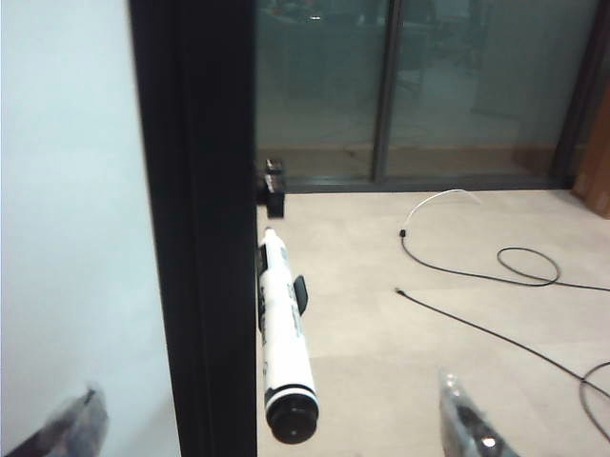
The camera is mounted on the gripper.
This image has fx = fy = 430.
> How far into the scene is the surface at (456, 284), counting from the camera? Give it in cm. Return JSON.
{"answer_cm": 168.9}
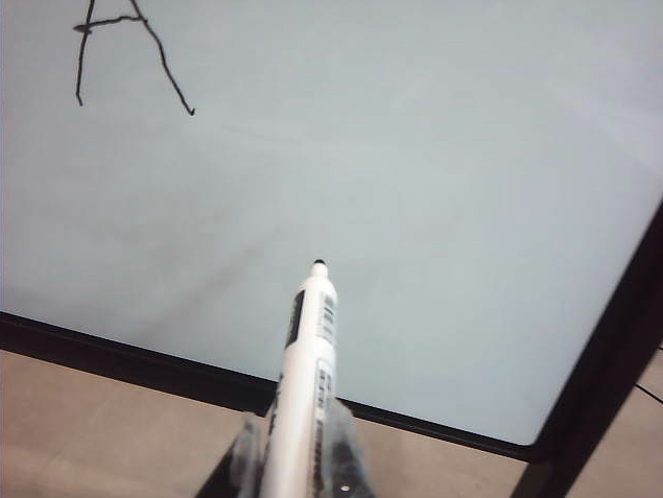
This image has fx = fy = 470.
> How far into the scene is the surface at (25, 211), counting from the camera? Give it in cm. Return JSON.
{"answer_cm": 37.8}
